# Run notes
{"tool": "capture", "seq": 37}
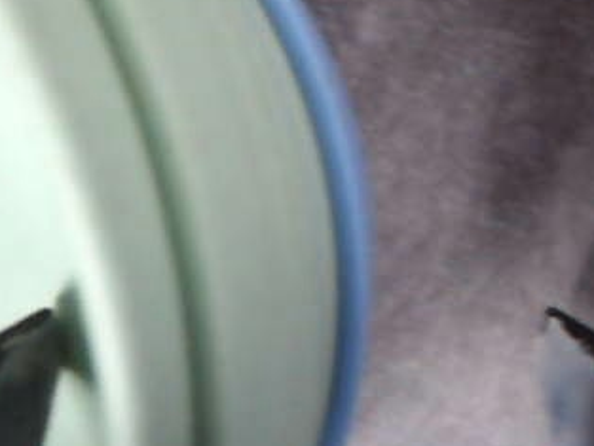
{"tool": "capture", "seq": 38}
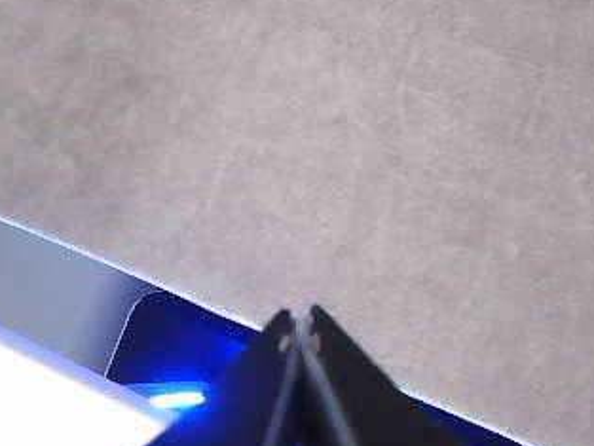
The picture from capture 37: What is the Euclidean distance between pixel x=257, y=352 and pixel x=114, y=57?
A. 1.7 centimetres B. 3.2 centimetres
B. 3.2 centimetres
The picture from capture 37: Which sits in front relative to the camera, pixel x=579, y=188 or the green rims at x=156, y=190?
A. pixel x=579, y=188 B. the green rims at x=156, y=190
B. the green rims at x=156, y=190
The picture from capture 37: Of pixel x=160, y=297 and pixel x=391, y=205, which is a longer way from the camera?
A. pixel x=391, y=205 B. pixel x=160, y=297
A. pixel x=391, y=205
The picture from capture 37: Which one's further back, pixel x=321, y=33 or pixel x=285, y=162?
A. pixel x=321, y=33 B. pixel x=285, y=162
A. pixel x=321, y=33
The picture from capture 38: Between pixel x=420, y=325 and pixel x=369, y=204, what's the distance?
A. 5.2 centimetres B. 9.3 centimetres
A. 5.2 centimetres
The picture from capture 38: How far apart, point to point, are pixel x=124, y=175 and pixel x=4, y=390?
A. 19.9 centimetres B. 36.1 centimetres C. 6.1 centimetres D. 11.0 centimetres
D. 11.0 centimetres
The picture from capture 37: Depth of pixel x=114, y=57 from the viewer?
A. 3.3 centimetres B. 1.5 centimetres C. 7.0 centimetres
C. 7.0 centimetres
